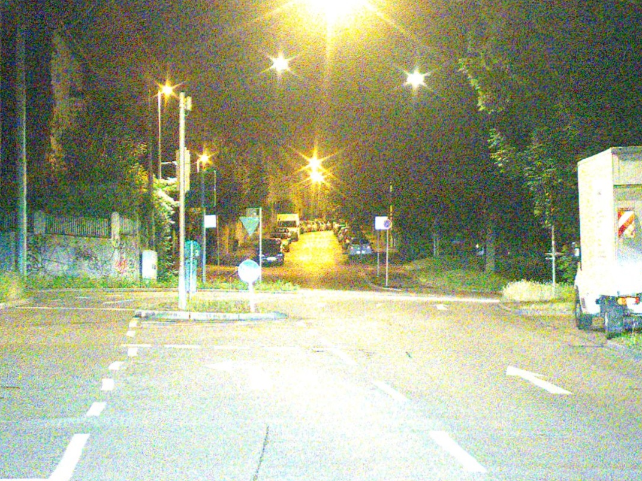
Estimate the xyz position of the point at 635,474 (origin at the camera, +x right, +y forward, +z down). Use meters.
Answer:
(2.15, 13.99, 1.58)

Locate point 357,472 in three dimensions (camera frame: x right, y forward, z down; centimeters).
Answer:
(25, 1394, 156)

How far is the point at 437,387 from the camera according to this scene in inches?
857

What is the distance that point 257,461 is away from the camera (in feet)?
47.6

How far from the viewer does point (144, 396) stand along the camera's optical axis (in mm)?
20054

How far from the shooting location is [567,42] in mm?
42153

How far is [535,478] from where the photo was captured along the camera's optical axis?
44.3ft

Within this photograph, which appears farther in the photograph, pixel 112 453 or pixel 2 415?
pixel 2 415

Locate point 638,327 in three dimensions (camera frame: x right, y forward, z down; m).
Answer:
(5.09, 32.93, 1.39)

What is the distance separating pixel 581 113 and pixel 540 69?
2527 millimetres

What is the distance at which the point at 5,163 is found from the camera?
7295cm

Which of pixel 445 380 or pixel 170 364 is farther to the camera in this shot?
pixel 170 364

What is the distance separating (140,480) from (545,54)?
3097 cm

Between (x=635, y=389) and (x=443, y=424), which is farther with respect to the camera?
(x=635, y=389)

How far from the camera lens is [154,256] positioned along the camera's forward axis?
75.9 metres

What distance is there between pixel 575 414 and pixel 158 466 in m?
5.61

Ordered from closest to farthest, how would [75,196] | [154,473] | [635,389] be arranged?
[154,473] < [635,389] < [75,196]

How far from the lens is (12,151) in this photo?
73184mm

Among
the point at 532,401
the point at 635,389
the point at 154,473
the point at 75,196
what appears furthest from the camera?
the point at 75,196

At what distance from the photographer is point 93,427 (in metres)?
16.8

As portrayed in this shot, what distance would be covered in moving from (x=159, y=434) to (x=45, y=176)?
53.4 m

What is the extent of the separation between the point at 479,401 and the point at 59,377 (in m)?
5.03

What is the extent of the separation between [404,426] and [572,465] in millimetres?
3057
